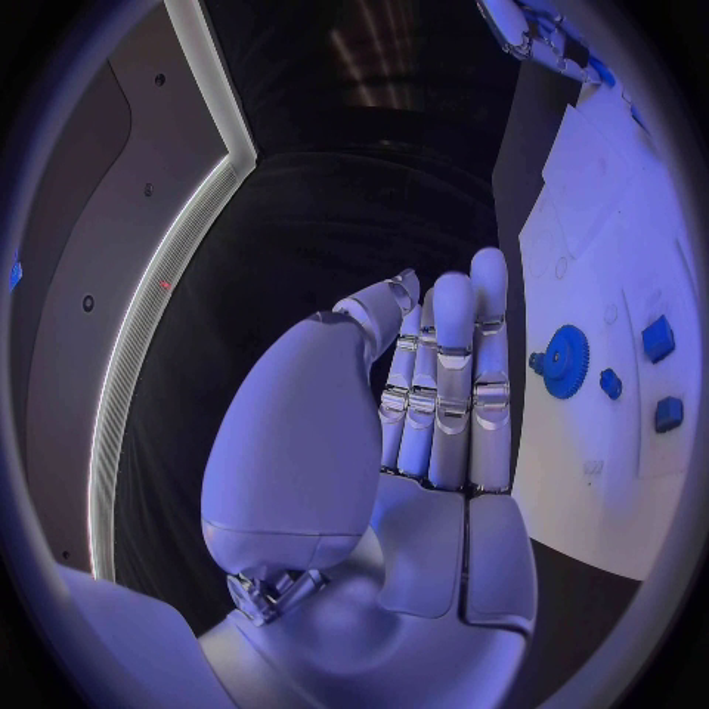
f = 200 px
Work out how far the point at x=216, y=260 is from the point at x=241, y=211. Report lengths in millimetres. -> About 295 mm
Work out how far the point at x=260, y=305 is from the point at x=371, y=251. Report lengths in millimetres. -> About 477 mm
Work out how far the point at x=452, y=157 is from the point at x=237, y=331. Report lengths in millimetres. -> About 1268 mm
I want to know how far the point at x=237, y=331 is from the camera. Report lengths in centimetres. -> About 73.6 cm
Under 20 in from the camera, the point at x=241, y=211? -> No
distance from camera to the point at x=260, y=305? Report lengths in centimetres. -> About 75.0 cm
